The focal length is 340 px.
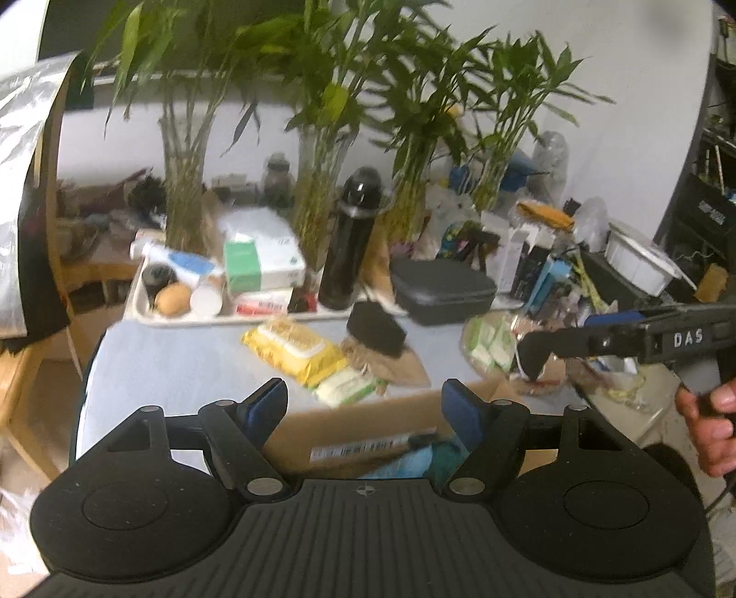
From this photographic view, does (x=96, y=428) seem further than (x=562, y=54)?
No

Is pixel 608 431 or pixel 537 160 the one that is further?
pixel 537 160

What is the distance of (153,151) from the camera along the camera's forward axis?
877 millimetres

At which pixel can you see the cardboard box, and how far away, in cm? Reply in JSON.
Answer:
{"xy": [368, 421], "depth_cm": 27.5}

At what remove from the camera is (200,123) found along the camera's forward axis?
1.557 ft

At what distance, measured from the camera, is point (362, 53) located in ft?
1.55

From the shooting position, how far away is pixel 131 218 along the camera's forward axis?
700mm

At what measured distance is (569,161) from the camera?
1.25 meters

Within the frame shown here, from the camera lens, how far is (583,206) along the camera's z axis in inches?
36.22

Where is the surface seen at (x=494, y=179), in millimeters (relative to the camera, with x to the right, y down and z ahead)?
(335, -331, 801)

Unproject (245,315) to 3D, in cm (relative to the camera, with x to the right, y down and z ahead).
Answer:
(-20.0, 1.5, 54.6)

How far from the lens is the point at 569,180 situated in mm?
1280

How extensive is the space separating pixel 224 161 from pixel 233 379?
843mm

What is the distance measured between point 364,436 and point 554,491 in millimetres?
248

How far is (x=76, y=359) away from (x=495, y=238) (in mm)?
1046

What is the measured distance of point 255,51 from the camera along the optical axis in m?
0.38

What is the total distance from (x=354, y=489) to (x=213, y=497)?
0.091ft
